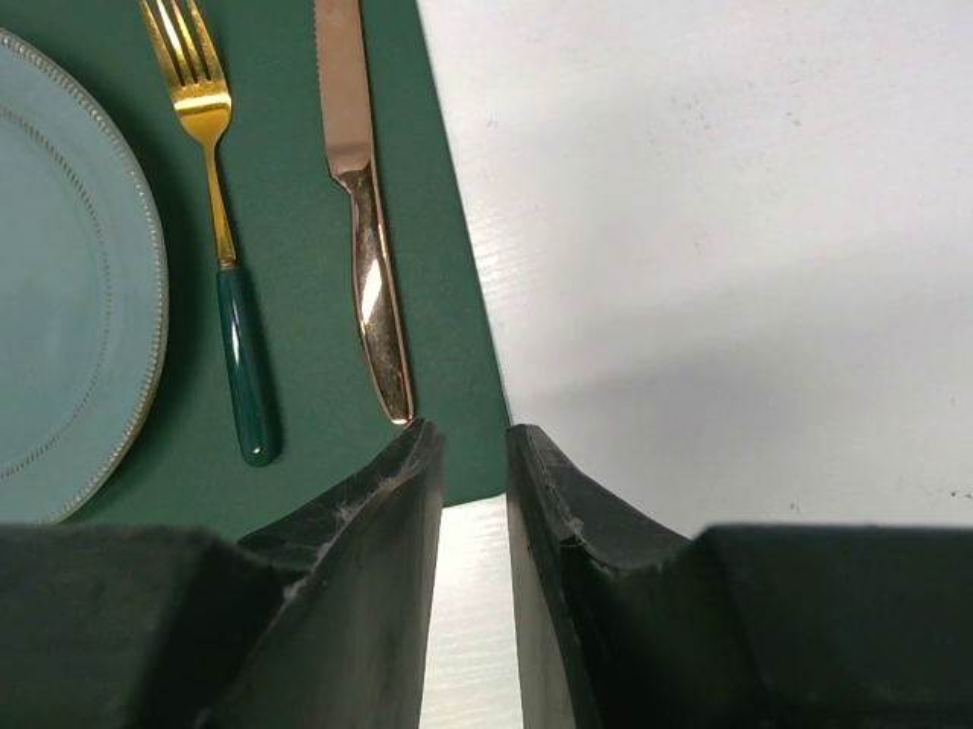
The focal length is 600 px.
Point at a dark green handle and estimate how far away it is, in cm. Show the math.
Location: (251, 391)
Opposite edges: (232, 268), (263, 464)
Span in pixels = sqrt((263 - 232)**2 + (464 - 268)**2) = 198 px
True span ~ 8.0 cm
Distance from the camera = focal length * true span / span in pixels = 600 * 8.0 / 198 = 24.2 cm
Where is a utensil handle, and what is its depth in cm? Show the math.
Location: (376, 304)
Opposite edges: (354, 170), (396, 423)
Span in pixels = sqrt((396 - 354)**2 + (423 - 170)**2) = 256 px
True span ~ 10.2 cm
Distance from the camera = focal length * true span / span in pixels = 600 * 10.2 / 256 = 23.9 cm
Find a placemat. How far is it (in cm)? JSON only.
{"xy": [184, 474], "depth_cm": 25.3}
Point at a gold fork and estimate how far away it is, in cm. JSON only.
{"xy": [193, 75], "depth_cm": 23.5}
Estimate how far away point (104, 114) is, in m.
0.23
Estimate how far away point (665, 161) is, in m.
0.23
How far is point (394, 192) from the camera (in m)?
0.24
